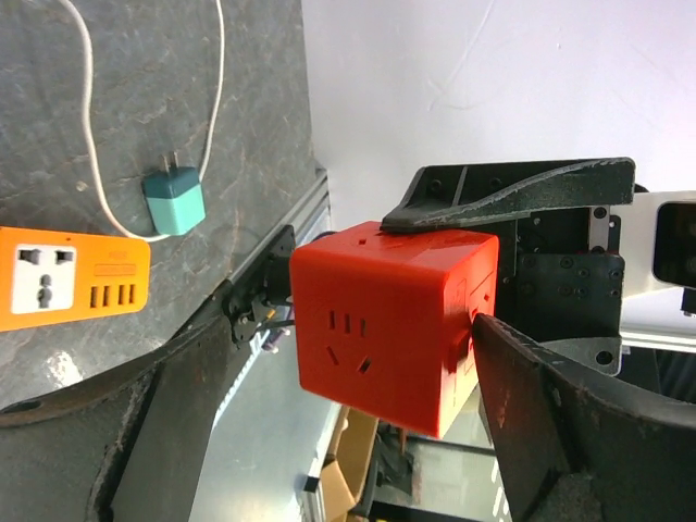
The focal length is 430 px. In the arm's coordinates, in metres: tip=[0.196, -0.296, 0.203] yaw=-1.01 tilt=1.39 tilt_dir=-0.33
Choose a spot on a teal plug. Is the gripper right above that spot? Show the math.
Teal plug: pixel (172, 189)
Going straight down, the gripper lands at: (333, 314)
Gap right in the image ≈ 0.147 m (measured parallel to the ground, though from here the point appears left of the landing spot)
Gap up in the image ≈ 0.036 m
Image right, in the arm's axes = (cos(yaw), sin(yaw)) = (cos(-1.01), sin(-1.01)) = (0.532, -0.847)
Image up, in the arm's axes = (-sin(yaw), cos(yaw)) = (0.847, 0.532)
Move = gap right * image right + gap up * image up = 0.147 * (0.532, -0.847) + 0.036 * (0.847, 0.532) = (0.109, -0.105) m
New position = tip + move = (0.196, -0.296) + (0.109, -0.105) = (0.305, -0.401) m
Distance to move = sqrt(0.109^2 + (-0.105)^2) = 0.151 m
Lined up (within 0.02 m)? 0.151 >= 0.02, so no
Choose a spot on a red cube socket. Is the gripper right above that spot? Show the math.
Red cube socket: pixel (387, 303)
Going straight down, the gripper lands at: (333, 314)
Gap right in the image ≈ -0.011 m (measured parallel to the ground, though from here the point appears right of the landing spot)
Gap up in the image ≈ 0.009 m
Image right, in the arm's axes = (cos(yaw), sin(yaw)) = (cos(-1.01), sin(-1.01)) = (0.532, -0.847)
Image up, in the arm's axes = (-sin(yaw), cos(yaw)) = (0.847, 0.532)
Move = gap right * image right + gap up * image up = -0.011 * (0.532, -0.847) + 0.009 * (0.847, 0.532) = (0.002, 0.014) m
New position = tip + move = (0.196, -0.296) + (0.002, 0.014) = (0.198, -0.282) m
Distance to move = sqrt(0.002^2 + 0.014^2) = 0.014 m
Lined up (within 0.02 m)? 0.014 < 0.02, so yes
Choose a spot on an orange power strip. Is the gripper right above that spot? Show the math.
Orange power strip: pixel (59, 276)
Going straight down, the gripper lands at: (333, 314)
Gap right in the image ≈ 0.038 m (measured parallel to the ground, though from here the point appears left of the landing spot)
Gap up in the image ≈ -0.004 m
Image right, in the arm's axes = (cos(yaw), sin(yaw)) = (cos(-1.01), sin(-1.01)) = (0.532, -0.847)
Image up, in the arm's axes = (-sin(yaw), cos(yaw)) = (0.847, 0.532)
Move = gap right * image right + gap up * image up = 0.038 * (0.532, -0.847) + (-0.004) * (0.847, 0.532) = (0.017, -0.034) m
New position = tip + move = (0.196, -0.296) + (0.017, -0.034) = (0.213, -0.330) m
Distance to move = sqrt(0.017^2 + (-0.034)^2) = 0.038 m
Lined up (within 0.02 m)? 0.038 >= 0.02, so no
